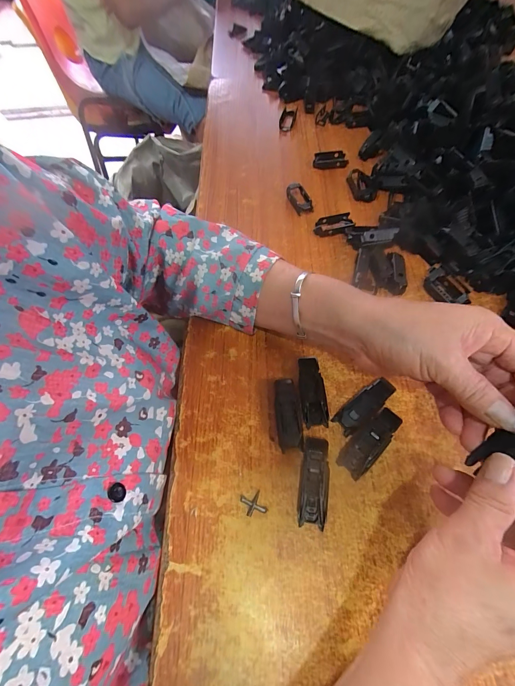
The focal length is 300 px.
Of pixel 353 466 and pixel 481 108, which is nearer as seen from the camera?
pixel 353 466

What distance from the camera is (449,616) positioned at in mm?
155

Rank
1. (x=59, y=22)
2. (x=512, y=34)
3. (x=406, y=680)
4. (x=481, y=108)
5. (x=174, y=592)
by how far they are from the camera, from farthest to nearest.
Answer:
(x=59, y=22) → (x=512, y=34) → (x=481, y=108) → (x=174, y=592) → (x=406, y=680)

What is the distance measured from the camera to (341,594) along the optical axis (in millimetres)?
227

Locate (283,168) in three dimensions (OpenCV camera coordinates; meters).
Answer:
(0.039, -0.257, 0.447)

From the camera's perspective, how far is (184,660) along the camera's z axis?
0.213 meters

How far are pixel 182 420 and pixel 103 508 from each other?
0.352ft

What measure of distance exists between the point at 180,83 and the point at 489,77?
776mm

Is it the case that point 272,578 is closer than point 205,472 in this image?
Yes

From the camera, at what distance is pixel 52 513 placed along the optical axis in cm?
17.5

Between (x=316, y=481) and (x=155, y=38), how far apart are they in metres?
1.211

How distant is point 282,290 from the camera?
0.252m

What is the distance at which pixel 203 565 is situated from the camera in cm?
23.8

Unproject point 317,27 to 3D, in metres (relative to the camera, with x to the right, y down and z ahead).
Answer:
(0.103, -0.541, 0.521)

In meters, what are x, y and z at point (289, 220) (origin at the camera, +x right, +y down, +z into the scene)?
(0.042, -0.161, 0.398)

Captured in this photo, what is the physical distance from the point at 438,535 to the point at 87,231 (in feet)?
0.964

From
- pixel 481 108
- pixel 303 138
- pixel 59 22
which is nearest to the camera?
pixel 481 108

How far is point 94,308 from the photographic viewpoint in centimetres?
22.6

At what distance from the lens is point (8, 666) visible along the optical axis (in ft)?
0.455

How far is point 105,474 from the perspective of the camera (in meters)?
0.207

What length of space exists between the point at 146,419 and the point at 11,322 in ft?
0.382

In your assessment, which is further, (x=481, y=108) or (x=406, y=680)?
(x=481, y=108)

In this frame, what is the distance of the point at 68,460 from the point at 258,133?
530 millimetres
